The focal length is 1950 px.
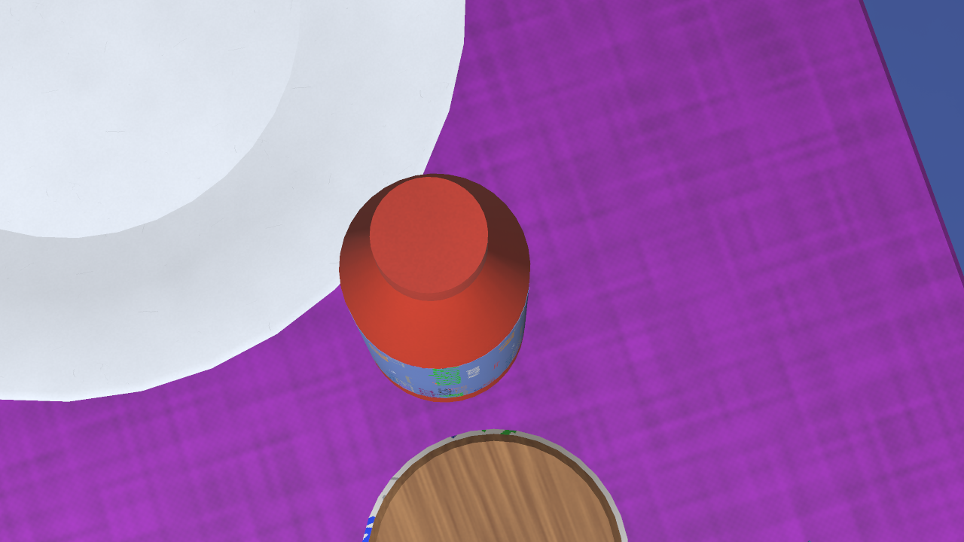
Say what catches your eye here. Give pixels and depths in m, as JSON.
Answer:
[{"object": "bottle", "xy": [437, 285], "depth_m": 0.491}]

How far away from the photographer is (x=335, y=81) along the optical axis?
65.4cm

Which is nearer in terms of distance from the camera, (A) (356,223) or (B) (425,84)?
(A) (356,223)

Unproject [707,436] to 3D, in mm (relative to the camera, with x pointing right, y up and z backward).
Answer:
(74, -55, -642)

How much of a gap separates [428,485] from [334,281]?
0.470 ft

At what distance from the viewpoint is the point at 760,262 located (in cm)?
65.1

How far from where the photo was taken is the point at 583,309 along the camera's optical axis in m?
0.649

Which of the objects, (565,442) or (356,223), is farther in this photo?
(565,442)

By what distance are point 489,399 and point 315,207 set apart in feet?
0.280

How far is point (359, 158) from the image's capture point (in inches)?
25.28

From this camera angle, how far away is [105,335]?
0.632m

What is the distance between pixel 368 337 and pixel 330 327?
0.351 feet

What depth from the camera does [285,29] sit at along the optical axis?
2.171 ft

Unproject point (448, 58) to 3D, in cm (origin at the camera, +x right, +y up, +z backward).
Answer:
(-1.1, 7.0, -64.1)

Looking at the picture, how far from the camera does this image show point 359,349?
0.647 m

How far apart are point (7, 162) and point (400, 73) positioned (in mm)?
136

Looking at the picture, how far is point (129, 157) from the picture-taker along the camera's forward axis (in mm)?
655
